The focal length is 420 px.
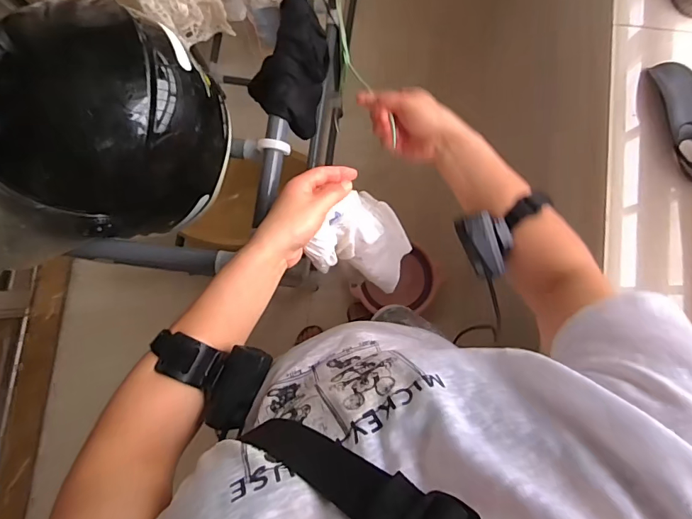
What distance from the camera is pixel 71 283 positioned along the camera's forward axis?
1.517 metres

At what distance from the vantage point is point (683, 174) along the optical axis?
1.678 ft

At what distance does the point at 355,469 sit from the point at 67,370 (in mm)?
1662

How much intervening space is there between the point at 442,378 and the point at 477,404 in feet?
0.105

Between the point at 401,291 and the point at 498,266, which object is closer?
the point at 498,266

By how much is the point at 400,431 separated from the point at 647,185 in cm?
55.9

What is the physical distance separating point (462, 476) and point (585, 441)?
0.219 feet

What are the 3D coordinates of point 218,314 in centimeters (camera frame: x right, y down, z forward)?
(-11.5, 4.9, 38.8)

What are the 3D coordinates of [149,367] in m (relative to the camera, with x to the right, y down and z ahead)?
(-0.168, 0.092, 0.373)

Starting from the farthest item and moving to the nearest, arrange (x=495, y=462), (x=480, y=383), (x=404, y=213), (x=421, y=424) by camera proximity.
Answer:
(x=404, y=213) > (x=480, y=383) > (x=421, y=424) > (x=495, y=462)

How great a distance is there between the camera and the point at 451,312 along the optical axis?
1425 millimetres

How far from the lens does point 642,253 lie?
61.4cm

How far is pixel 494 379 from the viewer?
0.282 m

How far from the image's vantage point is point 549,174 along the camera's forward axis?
0.735 metres

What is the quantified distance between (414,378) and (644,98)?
50.9 centimetres

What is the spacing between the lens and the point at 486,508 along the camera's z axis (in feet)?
0.669

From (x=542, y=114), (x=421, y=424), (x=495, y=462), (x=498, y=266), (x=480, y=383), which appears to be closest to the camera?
(x=495, y=462)

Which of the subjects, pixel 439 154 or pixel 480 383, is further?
pixel 439 154

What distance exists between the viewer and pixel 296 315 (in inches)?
58.79

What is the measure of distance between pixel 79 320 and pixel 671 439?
5.747 ft

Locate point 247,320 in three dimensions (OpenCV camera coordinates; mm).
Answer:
(-95, 59, 414)

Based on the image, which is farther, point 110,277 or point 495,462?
point 110,277

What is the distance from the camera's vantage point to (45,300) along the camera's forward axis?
1.505 metres
